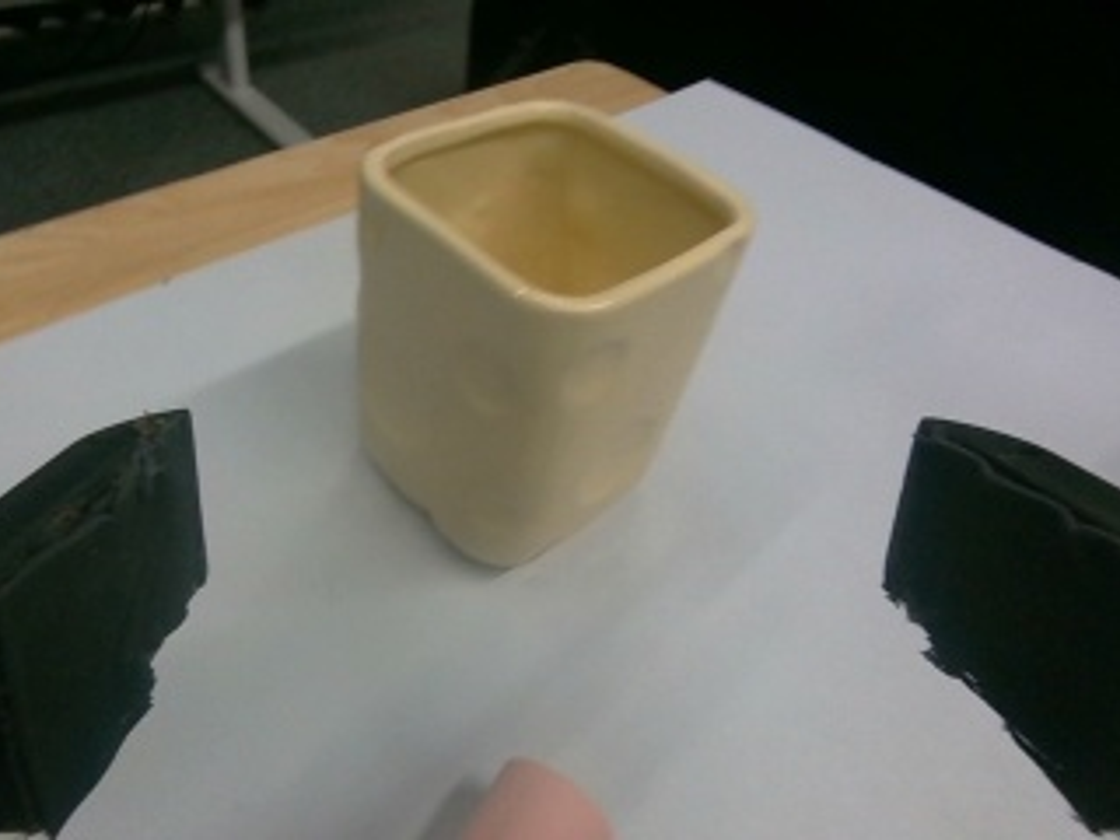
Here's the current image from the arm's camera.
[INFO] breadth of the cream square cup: 3.8 inches
